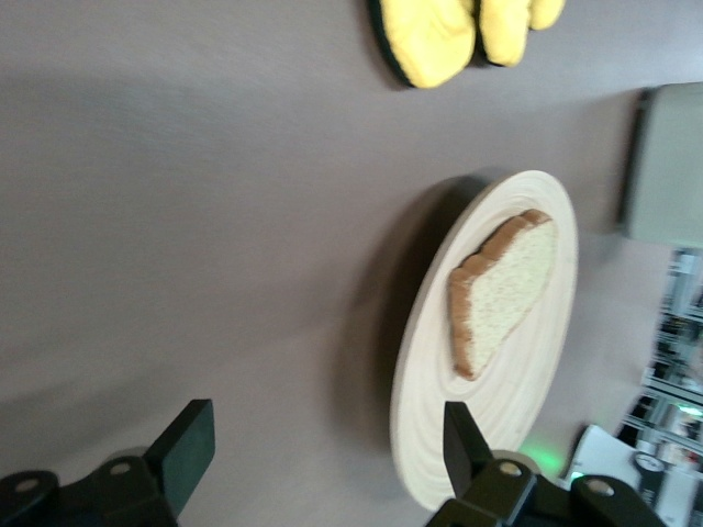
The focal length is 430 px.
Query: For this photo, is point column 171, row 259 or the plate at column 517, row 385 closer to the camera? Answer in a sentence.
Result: Point column 171, row 259 is nearer the lens.
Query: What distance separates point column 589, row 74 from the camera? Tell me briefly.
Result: 0.497 m.
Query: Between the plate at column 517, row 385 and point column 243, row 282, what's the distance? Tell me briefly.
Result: About 0.364 m apart.
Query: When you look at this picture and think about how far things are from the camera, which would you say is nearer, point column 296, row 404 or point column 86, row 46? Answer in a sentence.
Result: It's point column 86, row 46.
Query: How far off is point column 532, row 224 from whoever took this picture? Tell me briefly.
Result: Roughly 0.354 m from the viewpoint.
